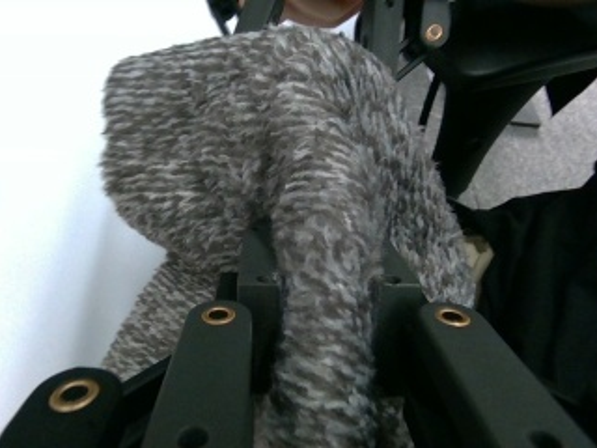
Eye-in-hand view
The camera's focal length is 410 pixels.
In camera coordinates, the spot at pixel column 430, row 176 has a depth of 104mm.
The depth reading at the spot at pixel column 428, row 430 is 66mm.
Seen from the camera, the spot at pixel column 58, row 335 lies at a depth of 206mm.
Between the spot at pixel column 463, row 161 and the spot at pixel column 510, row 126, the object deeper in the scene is the spot at pixel column 510, row 126.
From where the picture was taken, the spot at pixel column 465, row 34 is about 350mm away.
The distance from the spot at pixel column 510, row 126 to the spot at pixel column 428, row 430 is 1502mm.
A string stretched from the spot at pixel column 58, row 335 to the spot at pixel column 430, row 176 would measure 203mm.
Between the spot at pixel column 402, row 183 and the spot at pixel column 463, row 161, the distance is 428mm.
